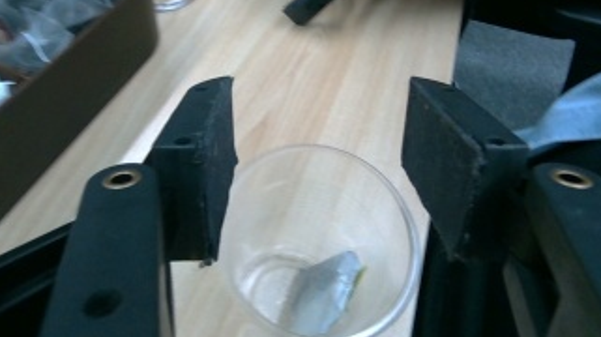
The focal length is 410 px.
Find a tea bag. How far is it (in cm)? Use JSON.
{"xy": [324, 291], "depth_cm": 21.3}
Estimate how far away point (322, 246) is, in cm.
22.8
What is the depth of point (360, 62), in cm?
33.2
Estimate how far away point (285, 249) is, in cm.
22.6
